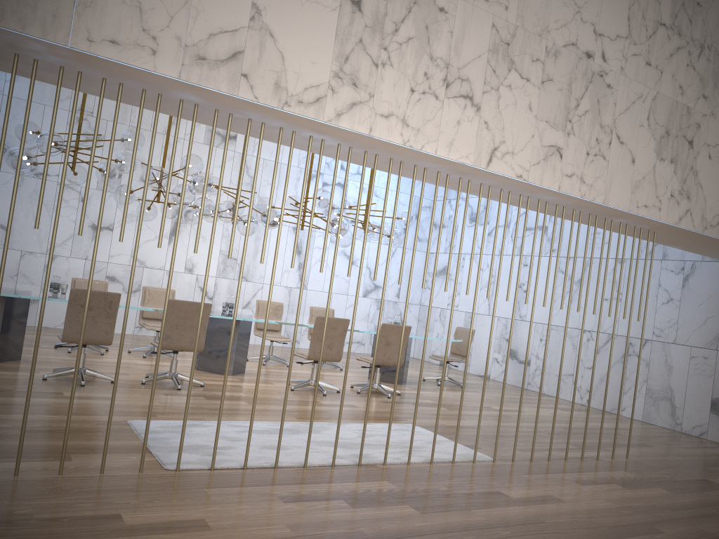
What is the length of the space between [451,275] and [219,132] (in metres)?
5.82

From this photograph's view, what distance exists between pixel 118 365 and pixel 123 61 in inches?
73.2

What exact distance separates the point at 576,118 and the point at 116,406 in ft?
16.3

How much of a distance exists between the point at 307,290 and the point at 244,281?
55.3 inches

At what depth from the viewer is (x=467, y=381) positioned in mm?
11512

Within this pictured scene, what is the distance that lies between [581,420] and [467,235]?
569 cm

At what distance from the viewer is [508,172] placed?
5.22 m

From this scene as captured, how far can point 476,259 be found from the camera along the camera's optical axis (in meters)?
13.3

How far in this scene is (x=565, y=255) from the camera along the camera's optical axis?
11.2 metres

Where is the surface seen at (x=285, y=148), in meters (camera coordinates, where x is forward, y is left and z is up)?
(12.80, 1.52, 2.49)

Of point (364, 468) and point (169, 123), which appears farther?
point (169, 123)

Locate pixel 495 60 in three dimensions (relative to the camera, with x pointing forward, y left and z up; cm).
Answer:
(510, -111, 172)

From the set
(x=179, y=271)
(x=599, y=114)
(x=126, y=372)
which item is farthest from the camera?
(x=179, y=271)

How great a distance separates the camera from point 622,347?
32.8 ft

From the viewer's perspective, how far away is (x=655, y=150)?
6.22 metres

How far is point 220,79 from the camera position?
3942 mm

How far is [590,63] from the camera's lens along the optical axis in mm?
5678

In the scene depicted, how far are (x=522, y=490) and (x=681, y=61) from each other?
461 centimetres

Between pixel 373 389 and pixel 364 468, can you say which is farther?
pixel 373 389

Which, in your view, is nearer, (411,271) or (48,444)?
(48,444)

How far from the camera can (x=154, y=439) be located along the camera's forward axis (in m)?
4.81

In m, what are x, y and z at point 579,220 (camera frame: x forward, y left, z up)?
(6.10, -2.16, 0.48)

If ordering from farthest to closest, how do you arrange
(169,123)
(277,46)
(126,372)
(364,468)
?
1. (169,123)
2. (126,372)
3. (364,468)
4. (277,46)
